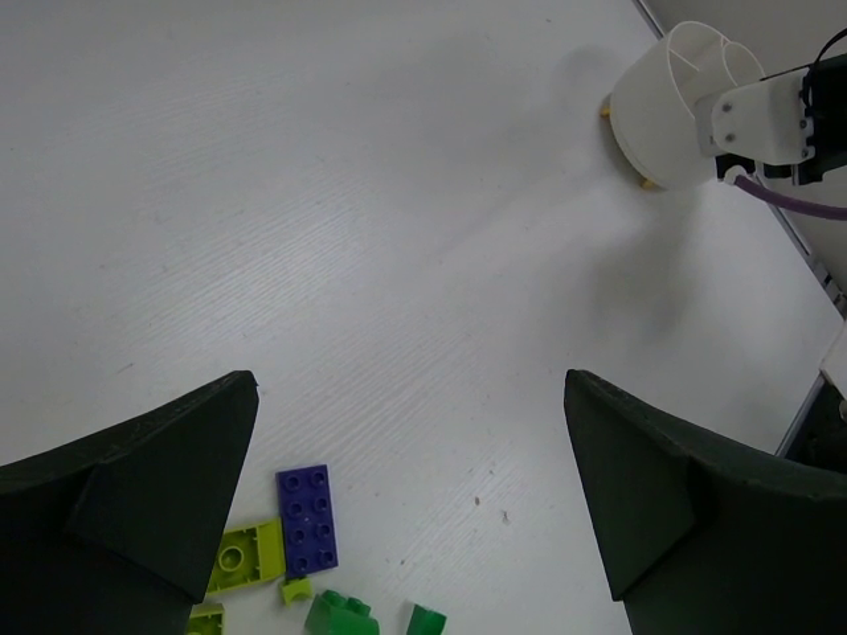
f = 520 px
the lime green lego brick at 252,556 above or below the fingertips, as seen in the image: Below
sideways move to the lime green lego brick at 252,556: Left: 9.5 centimeters
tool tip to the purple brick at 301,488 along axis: 4.2 centimeters
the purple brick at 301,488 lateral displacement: Left: 7.3 centimeters
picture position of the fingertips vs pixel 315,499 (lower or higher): Higher
